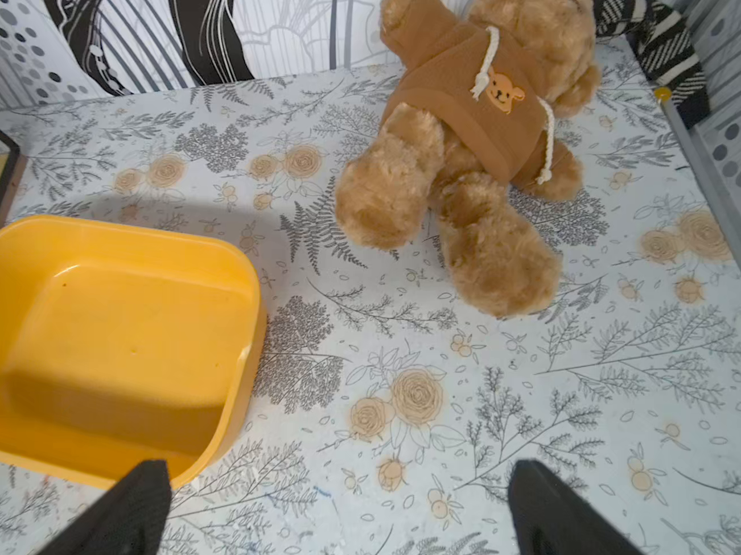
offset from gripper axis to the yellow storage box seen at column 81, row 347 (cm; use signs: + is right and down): -23.0, 12.4
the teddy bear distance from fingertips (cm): 25.3
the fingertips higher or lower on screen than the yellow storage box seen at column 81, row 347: lower
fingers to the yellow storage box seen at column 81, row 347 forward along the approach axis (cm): 20.6
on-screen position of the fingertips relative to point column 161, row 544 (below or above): above
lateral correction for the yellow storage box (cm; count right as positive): -23.0
